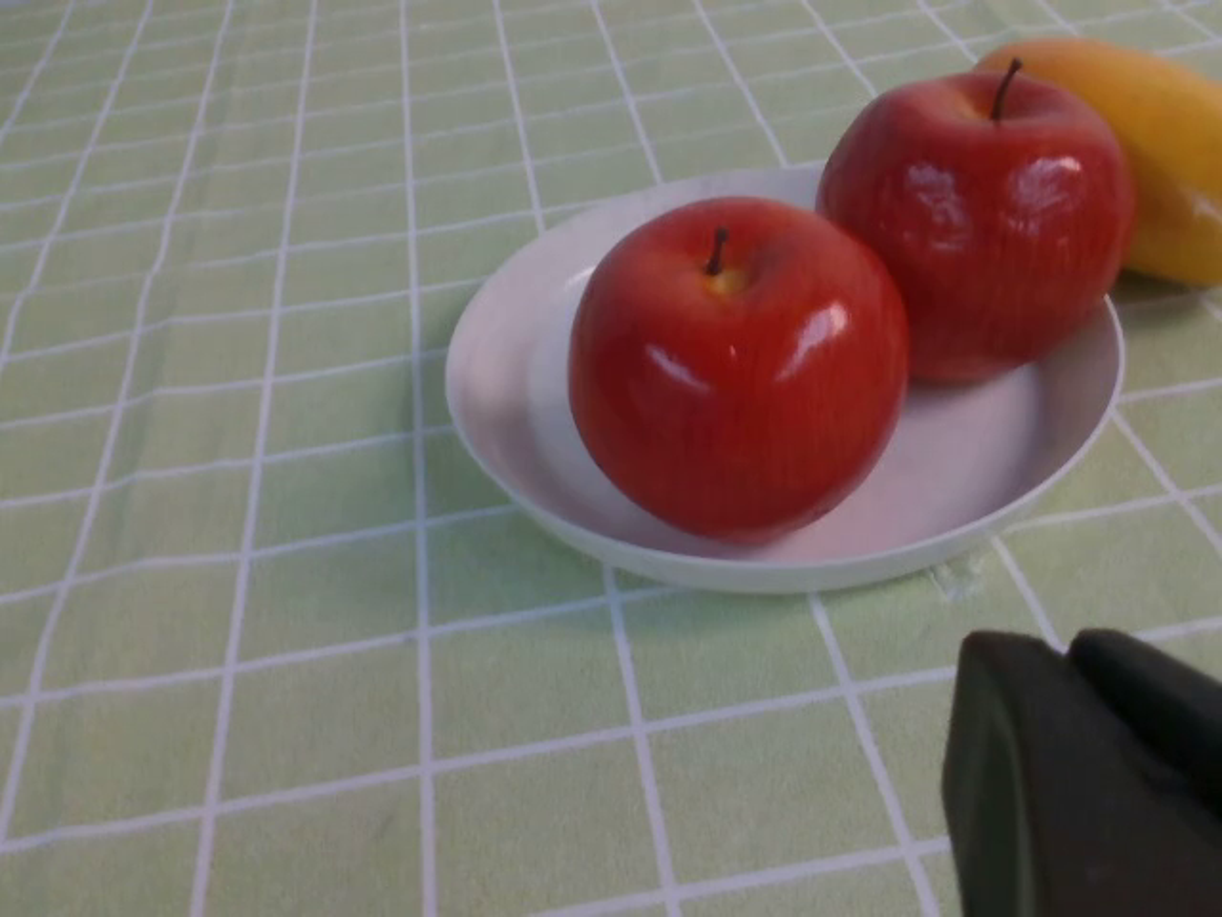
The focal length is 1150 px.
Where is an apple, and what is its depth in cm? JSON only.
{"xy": [739, 339], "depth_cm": 24.5}
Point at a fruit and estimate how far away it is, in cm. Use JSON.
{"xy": [1159, 106], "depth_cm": 33.5}
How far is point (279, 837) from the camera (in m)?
0.251
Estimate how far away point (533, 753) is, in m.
0.259
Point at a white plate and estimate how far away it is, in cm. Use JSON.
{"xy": [974, 457], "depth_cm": 30.9}
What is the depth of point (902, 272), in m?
0.293
